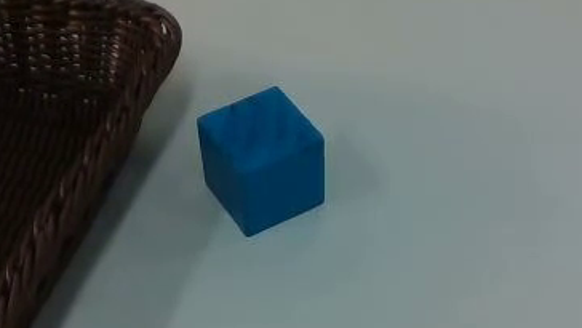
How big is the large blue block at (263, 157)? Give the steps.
Physical span ≈ 6.6 cm
Edge pixels: (238, 101), (290, 217)
Span in pixels = √((290 - 238)² + (217 - 101)²) = 127 px
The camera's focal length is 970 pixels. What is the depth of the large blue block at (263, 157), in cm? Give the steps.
Distance = focal length × physical span / span in pixels = 970 × 6.6 / 127 = 50.4 cm
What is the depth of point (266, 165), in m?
0.477
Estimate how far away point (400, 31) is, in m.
0.619
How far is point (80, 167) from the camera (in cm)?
44.5
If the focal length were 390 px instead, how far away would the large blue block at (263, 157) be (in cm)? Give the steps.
Distance = focal length × physical span / span in pixels = 390 × 6.6 / 127 = 20.3 cm
